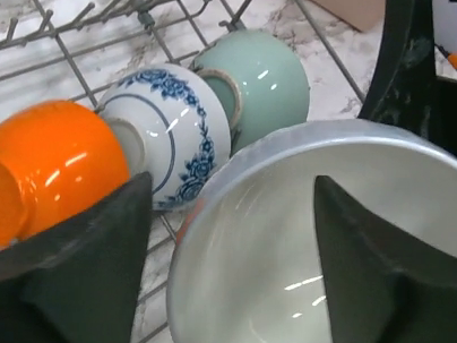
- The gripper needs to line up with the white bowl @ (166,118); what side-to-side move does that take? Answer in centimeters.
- 5.2 centimeters left
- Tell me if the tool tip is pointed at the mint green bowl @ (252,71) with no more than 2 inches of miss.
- nope
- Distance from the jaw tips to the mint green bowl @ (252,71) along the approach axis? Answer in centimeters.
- around 18.2 centimeters
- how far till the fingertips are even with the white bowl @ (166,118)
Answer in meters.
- around 0.121 meters
